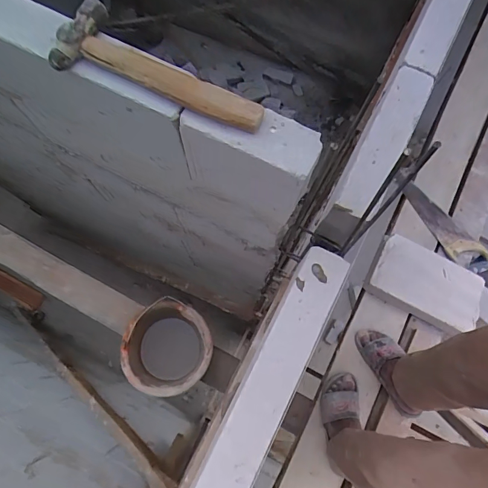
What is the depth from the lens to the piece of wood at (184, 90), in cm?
50.8
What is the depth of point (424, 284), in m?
1.230
